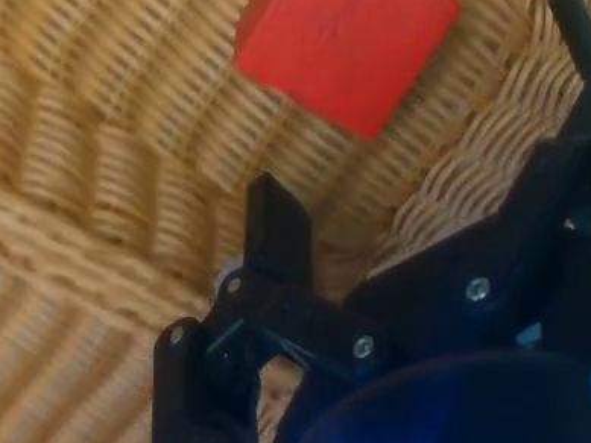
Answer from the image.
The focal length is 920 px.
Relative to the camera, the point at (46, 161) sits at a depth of 314 mm.
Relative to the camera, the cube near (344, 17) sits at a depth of 290 mm.
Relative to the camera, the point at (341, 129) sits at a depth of 345 mm.
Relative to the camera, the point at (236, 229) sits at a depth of 353 mm.
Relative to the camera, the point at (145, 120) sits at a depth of 343 mm.
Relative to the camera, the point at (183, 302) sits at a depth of 321 mm.
